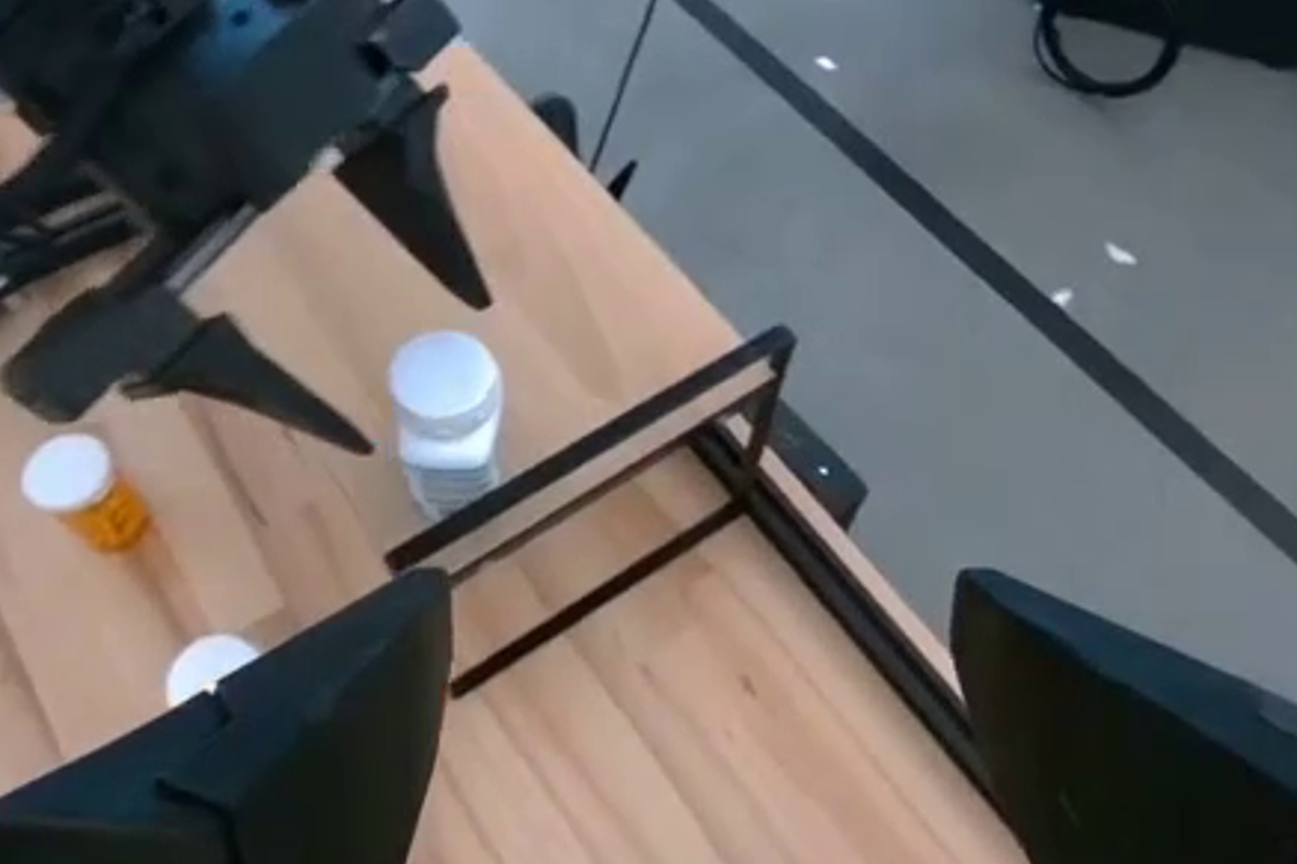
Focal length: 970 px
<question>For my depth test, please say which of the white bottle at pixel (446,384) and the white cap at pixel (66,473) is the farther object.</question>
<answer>The white cap sits farther back.</answer>
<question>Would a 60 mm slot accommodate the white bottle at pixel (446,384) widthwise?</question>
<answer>yes</answer>
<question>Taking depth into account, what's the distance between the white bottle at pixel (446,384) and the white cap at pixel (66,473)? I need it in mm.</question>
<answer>It's about 281 mm.</answer>
